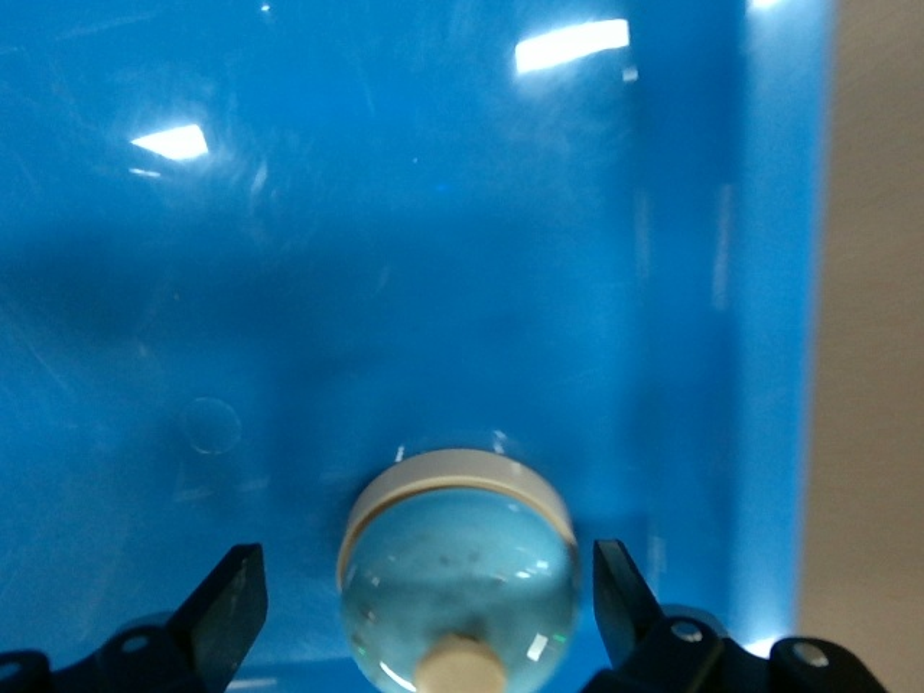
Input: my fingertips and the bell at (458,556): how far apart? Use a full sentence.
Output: The Euclidean distance from the gripper fingertips to the bell at (458,556) is 1.6 in.
